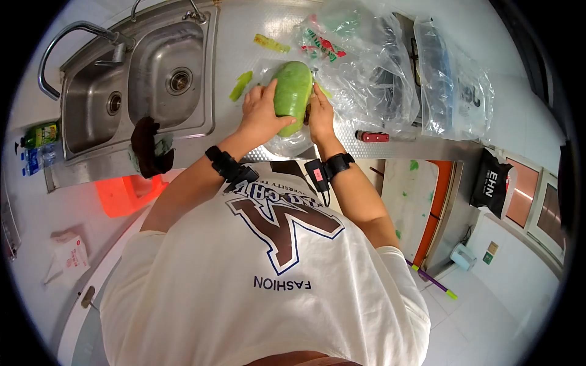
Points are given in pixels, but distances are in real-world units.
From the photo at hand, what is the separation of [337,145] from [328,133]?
0.03 metres

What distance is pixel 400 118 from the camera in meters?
0.41

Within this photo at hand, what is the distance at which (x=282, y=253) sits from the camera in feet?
0.67

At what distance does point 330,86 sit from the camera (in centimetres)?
44.7

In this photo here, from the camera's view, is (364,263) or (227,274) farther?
(364,263)

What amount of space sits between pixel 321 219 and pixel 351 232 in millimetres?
47

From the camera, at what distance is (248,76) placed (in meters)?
0.41

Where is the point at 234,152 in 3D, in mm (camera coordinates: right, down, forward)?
(-90, -64, 307)

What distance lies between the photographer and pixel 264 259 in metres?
0.19

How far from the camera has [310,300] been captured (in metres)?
0.17

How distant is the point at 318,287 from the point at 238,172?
23.4cm

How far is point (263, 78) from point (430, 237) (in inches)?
48.72

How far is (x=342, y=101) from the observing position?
0.48m

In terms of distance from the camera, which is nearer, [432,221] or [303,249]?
[303,249]

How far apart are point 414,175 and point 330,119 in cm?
87.1

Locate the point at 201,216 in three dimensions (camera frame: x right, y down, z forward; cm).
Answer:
(-10.9, 3.5, 21.9)

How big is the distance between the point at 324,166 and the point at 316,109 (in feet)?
0.42

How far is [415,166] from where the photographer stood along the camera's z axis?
91.4cm

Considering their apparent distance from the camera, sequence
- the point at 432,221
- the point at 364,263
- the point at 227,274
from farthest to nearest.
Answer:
the point at 432,221 → the point at 364,263 → the point at 227,274

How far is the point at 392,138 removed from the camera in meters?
0.54

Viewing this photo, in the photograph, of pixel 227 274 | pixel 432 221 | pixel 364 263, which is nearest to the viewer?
pixel 227 274

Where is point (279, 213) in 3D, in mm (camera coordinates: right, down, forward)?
(-12, 32, 249)
